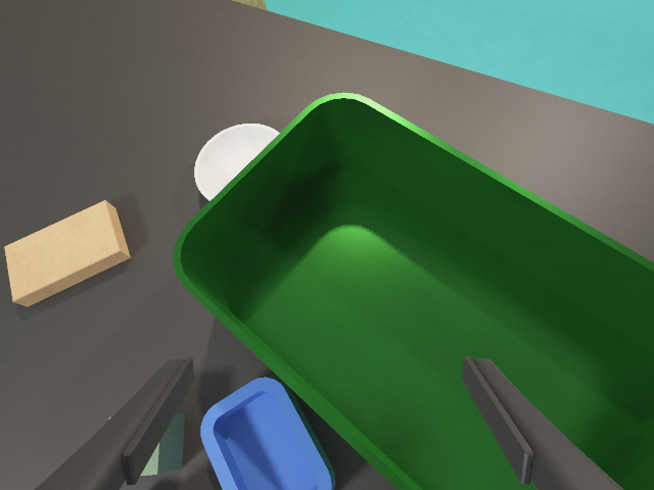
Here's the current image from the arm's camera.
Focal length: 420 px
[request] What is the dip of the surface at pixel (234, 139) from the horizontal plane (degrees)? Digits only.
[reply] 51
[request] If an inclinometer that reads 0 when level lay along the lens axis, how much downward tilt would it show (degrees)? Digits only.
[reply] 66
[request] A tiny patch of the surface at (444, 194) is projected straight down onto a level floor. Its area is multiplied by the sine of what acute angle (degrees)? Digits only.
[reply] 0
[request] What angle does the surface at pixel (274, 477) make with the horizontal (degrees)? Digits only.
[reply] 0
